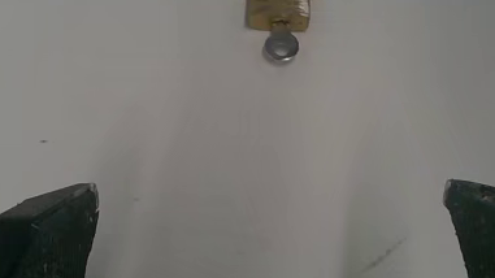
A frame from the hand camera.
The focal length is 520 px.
Hey, how wide's the key located at column 281, row 48? Give it in mm.
12 mm
camera to the key located at column 281, row 48 distance pls
Give it in mm.
181 mm
